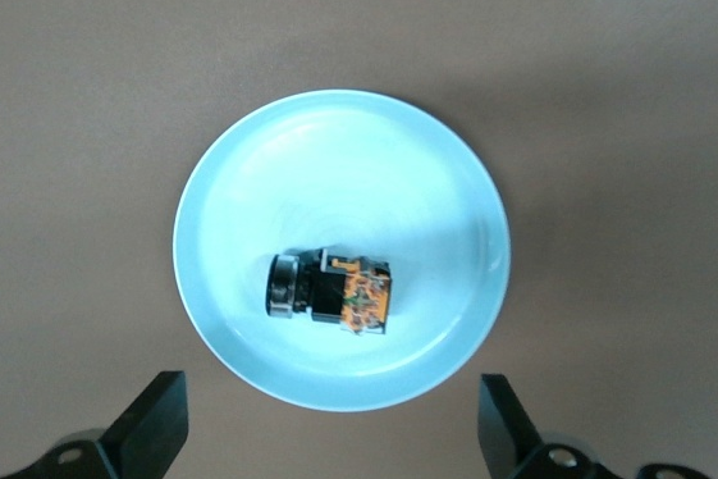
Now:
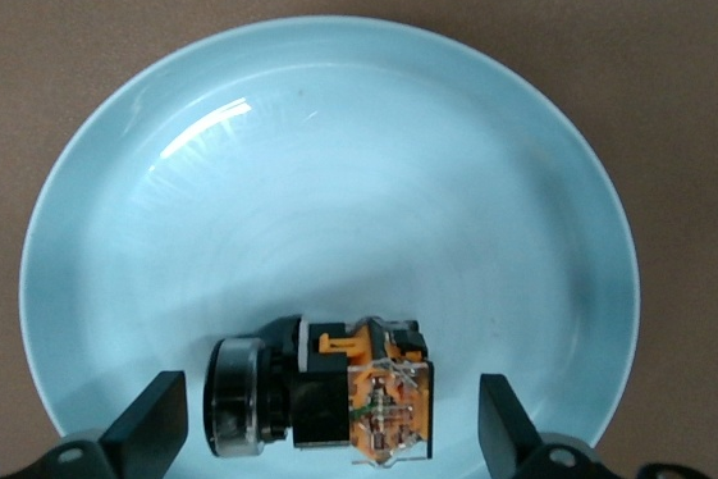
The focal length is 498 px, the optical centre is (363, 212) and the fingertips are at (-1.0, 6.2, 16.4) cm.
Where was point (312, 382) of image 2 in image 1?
[326, 279]
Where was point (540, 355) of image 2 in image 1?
[458, 292]
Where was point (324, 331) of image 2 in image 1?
[335, 257]
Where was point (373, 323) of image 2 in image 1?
[363, 259]
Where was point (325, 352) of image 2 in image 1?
[335, 266]
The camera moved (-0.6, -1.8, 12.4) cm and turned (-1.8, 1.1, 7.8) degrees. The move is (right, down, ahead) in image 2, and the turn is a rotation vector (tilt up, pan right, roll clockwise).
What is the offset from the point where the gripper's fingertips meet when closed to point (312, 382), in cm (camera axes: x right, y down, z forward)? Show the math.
Same point in image 1: (326, 279)
Lens distortion: small
Corrected for the turn = (326, 279) rotated by (1.8, -1.1, -7.8) degrees = (325, 268)
Parallax in y = 268 − 382 = -114 px
Pixels from centre = 268 − 212 = 56 px
Depth = (focal length × move down − pixels from centre × move ahead) / parallax = (498 × (-1.8) − 56 × 12.4) / (-114) = (-896.4 − 694.4) / (-114) = -1590.8 / (-114) = 14.0 cm
Right of the camera = (x − centre x) × depth / focal length = (312 − 363) × 14.0 / 498 = -1.4 cm
Down from the camera = (y − centre y) × depth / focal length = (382 − 212) × 14.0 / 498 = 4.8 cm
From the fingertips = (right, down, depth) − fingertips = (-1.4, 4.8, 14.0) − (-1.0, 6.2, 16.4) = (-0.4, -1.4, -2.4) cm
If I closed now, would that point be between the fingertips? maybe
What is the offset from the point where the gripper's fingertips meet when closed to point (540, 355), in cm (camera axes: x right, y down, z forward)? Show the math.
Same point in image 1: (458, 292)
Lens distortion: small
Corrected for the turn = (458, 292) rotated by (1.8, -1.1, -7.8) degrees = (457, 263)
Parallax in y = 263 − 355 = -92 px
Pixels from centre = 263 − 212 = 51 px
Depth = (focal length × move down − pixels from centre × move ahead) / parallax = (498 × (-1.8) − 51 × 12.4) / (-92) = (-896.4 − 632.4) / (-92) = -1528.8 / (-92) = 16.6 cm
Right of the camera = (x − centre x) × depth / focal length = (540 − 363) × 16.6 / 498 = 5.9 cm
Down from the camera = (y − centre y) × depth / focal length = (355 − 212) × 16.6 / 498 = 4.8 cm
From the fingertips = (right, down, depth) − fingertips = (5.9, 4.8, 16.6) − (-1.0, 6.2, 16.4) = (6.9, -1.4, 0.2) cm
If I closed now, would that point be between the fingertips? no
